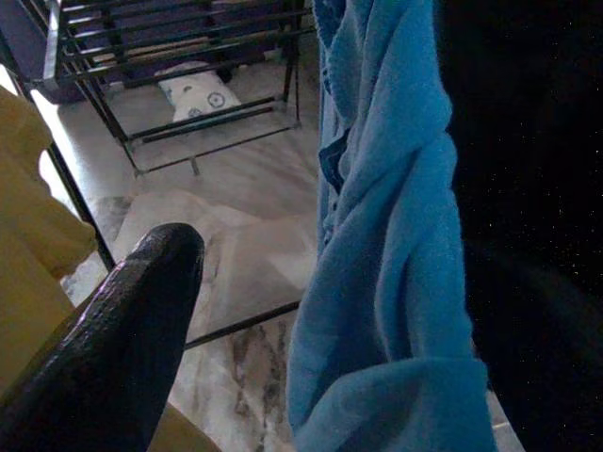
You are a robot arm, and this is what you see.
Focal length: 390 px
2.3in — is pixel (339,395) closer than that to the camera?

No.

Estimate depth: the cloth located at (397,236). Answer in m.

0.063m.

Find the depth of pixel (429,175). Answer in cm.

6.1cm.

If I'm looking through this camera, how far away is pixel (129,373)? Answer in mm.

62mm.

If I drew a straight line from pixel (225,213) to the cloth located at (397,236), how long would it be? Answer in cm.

98.7cm.

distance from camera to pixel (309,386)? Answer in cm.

8.7cm.

